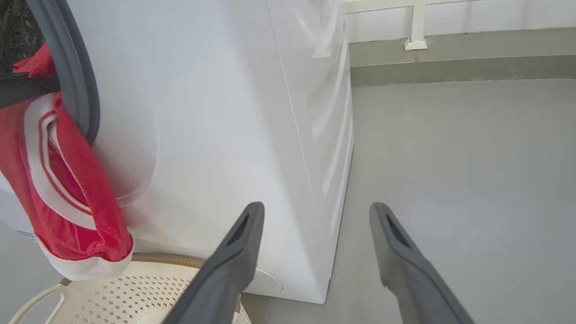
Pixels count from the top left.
(1) From where this photo was taken, how far away is point <464, 112>? (Unit: centimeters)
Solution: roughly 70.7 cm
(2) How far back from the lens is point <280, 299>? (Unit: centimeters)
Solution: roughly 42.0 cm
(3) Work out how far point <519, 218> is from the camera's viewpoint. (Unit: centimeters)
Solution: roughly 42.9 cm
(4) Can you measure point <280, 299> to point <502, 265>? (Unit: centimeters)
Solution: roughly 36.0 cm
(5) Point <555, 278> is how far from the camera? (Unit: centimeters)
Solution: roughly 34.1 cm
(6) How far away from the viewer does point <536, 246> sit? (Unit: centimeters)
Solution: roughly 38.4 cm
